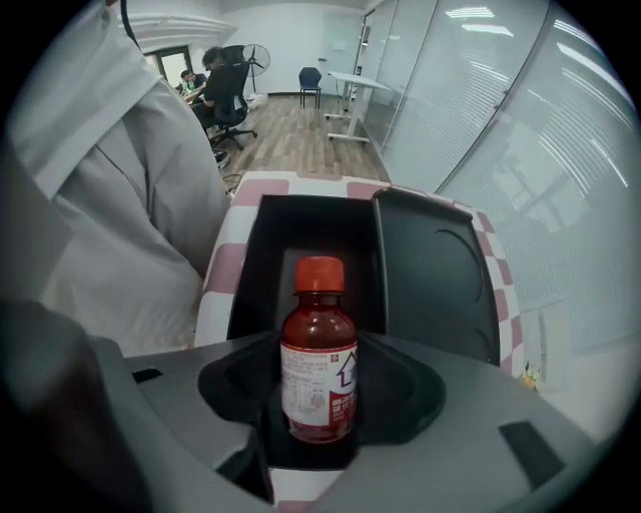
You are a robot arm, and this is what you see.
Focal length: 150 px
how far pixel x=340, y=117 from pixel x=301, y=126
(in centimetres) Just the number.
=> 74.5
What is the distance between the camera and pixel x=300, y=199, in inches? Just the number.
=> 6.0
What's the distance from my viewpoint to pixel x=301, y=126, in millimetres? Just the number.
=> 1636
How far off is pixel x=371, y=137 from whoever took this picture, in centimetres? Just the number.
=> 155.9
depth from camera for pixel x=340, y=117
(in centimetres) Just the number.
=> 186.5
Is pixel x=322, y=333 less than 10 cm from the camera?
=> Yes
